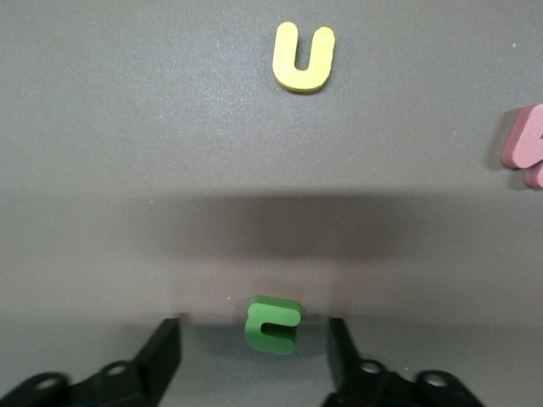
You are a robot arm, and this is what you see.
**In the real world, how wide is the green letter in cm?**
2.5 cm.

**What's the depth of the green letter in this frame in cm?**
15.6 cm.

